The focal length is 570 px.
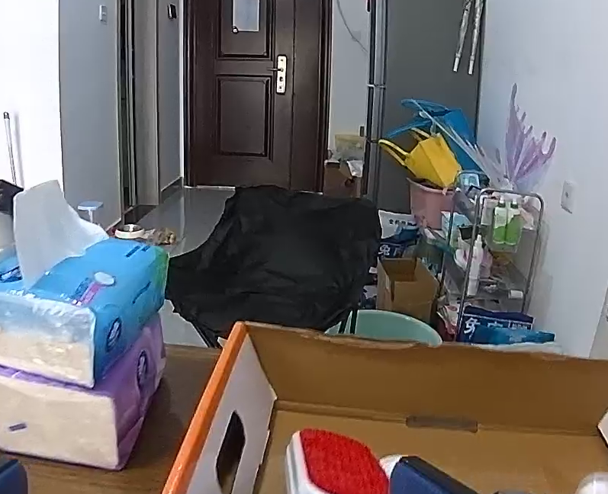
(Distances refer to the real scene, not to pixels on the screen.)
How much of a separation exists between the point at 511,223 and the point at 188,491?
5.665ft

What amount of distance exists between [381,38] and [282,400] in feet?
8.645

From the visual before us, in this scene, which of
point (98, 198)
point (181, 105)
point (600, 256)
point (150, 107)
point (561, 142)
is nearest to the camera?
point (600, 256)

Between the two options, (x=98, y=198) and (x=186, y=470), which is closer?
(x=186, y=470)

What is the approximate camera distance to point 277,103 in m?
4.505

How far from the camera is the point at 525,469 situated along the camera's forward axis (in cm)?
36.9

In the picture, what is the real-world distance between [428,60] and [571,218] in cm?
138.9

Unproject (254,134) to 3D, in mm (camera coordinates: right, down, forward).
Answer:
(-385, -919, 4586)

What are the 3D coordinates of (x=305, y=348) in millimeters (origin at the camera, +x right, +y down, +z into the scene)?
(2, 73, 410)

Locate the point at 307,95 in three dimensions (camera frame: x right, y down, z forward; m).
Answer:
(0.049, -1.214, 4.480)

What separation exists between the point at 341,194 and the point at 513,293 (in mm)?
2339

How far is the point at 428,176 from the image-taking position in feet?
8.407

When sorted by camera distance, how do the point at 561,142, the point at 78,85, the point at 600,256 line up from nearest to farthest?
the point at 600,256, the point at 561,142, the point at 78,85

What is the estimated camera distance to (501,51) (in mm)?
2403

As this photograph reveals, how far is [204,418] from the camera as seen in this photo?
0.942 ft

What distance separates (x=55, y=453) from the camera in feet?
1.089

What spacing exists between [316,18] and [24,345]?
4.416m

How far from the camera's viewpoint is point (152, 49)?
3721mm

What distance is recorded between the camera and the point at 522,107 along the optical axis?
2.152 metres

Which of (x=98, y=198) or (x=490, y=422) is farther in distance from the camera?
(x=98, y=198)

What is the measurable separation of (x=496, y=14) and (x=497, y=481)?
2.584 m

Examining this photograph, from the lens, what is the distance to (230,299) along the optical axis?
1535mm

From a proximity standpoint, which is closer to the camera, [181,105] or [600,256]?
[600,256]
